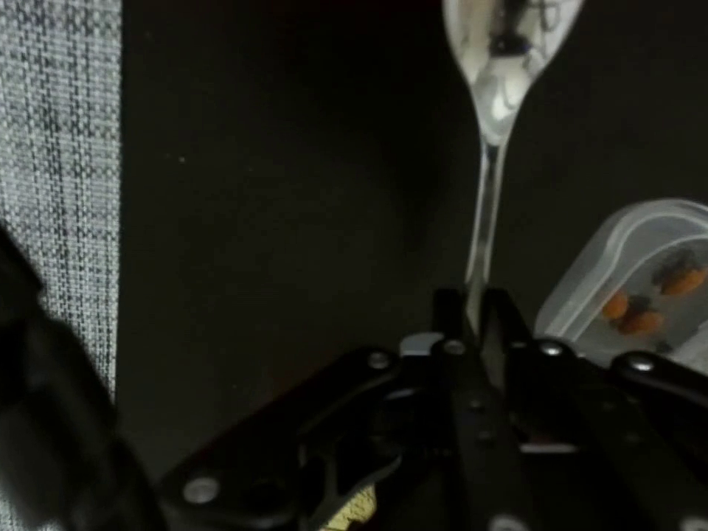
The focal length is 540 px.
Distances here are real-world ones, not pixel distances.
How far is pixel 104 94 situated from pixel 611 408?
6.00 inches

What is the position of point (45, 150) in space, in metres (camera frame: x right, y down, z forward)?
(-0.093, -0.035, 0.166)

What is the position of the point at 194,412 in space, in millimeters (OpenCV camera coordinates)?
(-72, 66, 246)

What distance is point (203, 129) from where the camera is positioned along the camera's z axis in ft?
0.544

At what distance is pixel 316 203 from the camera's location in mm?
184

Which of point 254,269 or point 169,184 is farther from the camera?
point 254,269

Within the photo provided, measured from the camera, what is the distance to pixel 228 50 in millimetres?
152

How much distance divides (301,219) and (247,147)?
0.103ft

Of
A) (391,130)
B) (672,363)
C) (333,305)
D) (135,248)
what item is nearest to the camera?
(672,363)

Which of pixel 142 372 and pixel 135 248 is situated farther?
pixel 142 372

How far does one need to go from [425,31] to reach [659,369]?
10.7 cm

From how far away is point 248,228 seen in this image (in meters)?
0.189

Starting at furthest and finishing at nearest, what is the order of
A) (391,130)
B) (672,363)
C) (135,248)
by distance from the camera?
(135,248) > (391,130) > (672,363)

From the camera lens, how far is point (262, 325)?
217mm

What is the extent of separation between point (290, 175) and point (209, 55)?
0.043 m

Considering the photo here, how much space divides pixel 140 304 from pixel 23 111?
7.7cm

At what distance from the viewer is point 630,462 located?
82 mm

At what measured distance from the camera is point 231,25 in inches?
5.83

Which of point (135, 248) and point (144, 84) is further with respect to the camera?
point (135, 248)

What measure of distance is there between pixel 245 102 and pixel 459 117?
6.5cm

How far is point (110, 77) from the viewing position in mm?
155

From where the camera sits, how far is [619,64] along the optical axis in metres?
0.162

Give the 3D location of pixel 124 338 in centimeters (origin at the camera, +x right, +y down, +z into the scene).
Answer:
(-9.0, 2.9, 21.6)
